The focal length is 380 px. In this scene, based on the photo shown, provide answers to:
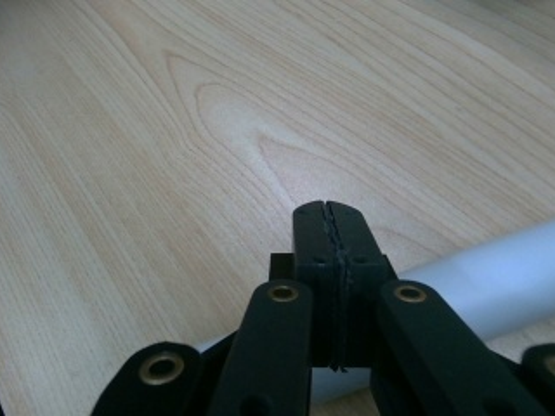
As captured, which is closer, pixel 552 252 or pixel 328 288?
pixel 328 288

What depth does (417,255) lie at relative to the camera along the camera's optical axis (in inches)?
4.77

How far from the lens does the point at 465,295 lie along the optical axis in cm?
8.7

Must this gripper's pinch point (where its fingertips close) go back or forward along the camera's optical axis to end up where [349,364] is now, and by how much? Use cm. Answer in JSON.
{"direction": "back", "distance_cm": 3.4}

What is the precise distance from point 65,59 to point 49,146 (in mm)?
53

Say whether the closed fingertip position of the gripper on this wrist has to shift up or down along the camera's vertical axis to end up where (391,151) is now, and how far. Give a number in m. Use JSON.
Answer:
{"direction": "up", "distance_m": 0.027}

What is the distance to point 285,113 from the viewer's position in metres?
0.155

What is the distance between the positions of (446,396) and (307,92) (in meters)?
0.132

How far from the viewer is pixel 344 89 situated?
0.504ft

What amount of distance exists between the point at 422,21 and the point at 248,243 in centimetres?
12.1

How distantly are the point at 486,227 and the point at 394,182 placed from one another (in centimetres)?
3.3

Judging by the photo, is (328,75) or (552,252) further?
(328,75)

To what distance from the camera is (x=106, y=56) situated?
0.191m

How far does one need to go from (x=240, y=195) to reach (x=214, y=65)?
0.070m

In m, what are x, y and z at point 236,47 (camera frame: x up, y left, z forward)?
(0.075, 0.019, 0.175)

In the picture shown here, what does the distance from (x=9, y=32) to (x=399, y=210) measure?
0.233m

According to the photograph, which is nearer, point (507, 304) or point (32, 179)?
point (507, 304)

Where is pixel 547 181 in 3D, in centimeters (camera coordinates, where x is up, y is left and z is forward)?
(0.9, -9.1, 12.2)

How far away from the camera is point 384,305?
2.65 inches

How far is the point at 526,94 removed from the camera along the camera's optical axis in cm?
13.6

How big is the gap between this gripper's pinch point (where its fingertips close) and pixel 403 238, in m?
0.031

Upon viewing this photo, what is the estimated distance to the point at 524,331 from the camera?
88mm

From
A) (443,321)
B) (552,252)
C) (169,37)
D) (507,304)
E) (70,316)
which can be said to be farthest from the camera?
(169,37)

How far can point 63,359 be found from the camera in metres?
0.131

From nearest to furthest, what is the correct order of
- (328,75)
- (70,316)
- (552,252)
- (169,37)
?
(552,252) < (70,316) < (328,75) < (169,37)

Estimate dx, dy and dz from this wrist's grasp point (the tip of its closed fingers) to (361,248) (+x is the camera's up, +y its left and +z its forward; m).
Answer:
(-0.002, -0.005, -0.032)

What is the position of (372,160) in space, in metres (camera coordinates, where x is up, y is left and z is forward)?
(0.018, -0.035, 0.138)
